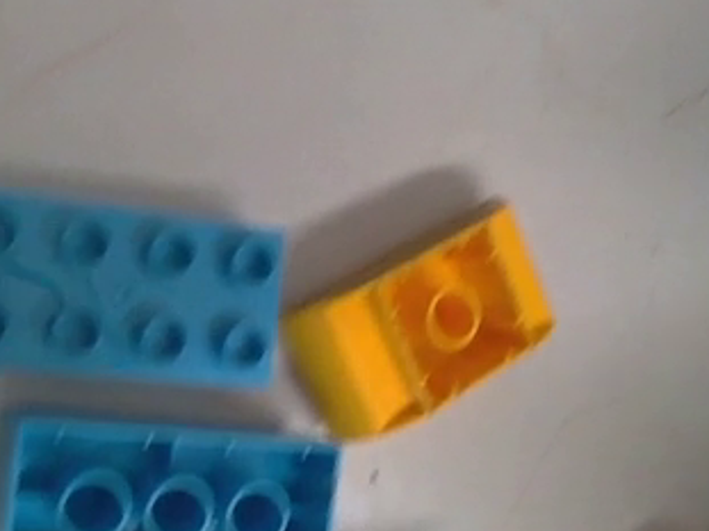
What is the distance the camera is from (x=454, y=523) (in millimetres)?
219

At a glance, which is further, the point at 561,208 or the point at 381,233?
the point at 561,208

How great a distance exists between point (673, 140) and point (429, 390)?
113 mm

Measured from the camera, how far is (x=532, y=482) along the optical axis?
0.755 ft

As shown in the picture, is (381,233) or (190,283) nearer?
(190,283)

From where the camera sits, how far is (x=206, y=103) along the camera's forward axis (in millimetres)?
192

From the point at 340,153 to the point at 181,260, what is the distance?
5.5 centimetres

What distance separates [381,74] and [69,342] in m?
0.10

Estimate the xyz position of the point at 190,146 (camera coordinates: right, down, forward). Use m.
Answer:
(-0.035, -0.025, 0.190)

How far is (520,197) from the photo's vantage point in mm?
230

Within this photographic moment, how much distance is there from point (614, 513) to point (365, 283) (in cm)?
10.7

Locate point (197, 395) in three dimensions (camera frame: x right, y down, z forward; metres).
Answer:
(-0.034, 0.028, 0.189)

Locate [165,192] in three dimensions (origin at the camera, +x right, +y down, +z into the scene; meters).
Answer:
(-0.040, -0.015, 0.187)

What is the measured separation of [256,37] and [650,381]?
0.14 meters

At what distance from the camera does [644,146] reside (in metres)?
0.25

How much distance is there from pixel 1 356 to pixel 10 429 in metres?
0.01

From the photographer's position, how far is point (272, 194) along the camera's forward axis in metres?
0.20

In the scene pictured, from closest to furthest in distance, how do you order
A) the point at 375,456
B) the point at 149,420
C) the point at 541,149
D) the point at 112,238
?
the point at 112,238 → the point at 149,420 → the point at 375,456 → the point at 541,149

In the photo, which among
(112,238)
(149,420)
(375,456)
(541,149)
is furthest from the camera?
(541,149)

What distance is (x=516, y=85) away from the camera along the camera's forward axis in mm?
231

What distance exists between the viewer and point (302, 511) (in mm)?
178

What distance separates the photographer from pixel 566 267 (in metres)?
0.24

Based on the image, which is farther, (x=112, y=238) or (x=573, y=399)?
(x=573, y=399)
